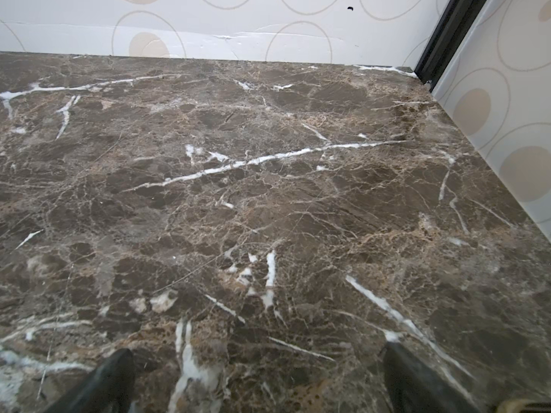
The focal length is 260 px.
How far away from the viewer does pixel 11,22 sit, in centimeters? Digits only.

32.9

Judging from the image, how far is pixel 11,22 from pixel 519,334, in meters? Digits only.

0.622

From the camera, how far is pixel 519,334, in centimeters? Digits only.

17.4

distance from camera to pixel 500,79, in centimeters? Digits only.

33.5

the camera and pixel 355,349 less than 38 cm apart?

yes

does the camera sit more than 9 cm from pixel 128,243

yes

